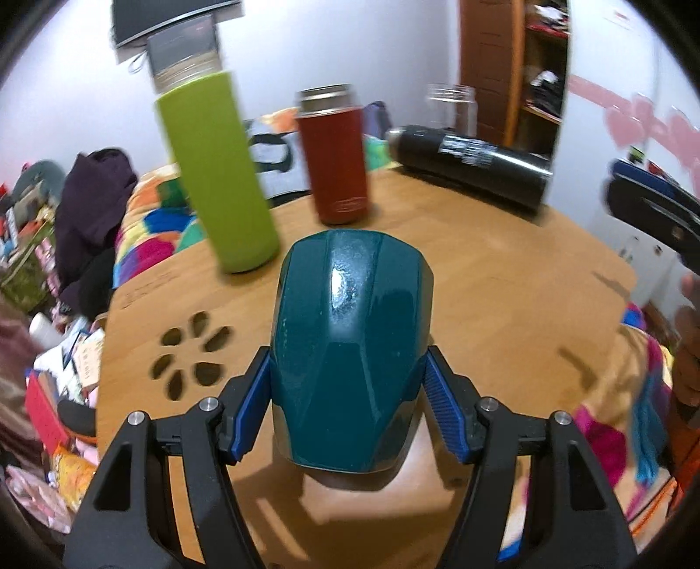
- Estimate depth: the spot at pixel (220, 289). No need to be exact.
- 21 centimeters
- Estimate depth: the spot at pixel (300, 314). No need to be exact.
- 10 centimeters
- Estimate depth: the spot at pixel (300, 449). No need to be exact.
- 8 centimeters
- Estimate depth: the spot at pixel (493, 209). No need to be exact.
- 25 centimeters
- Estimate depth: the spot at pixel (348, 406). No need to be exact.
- 8 centimeters
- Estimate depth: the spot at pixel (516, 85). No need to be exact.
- 90 centimeters
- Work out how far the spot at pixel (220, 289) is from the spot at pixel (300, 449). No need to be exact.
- 17 centimeters
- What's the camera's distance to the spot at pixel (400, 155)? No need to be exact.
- 31 centimeters
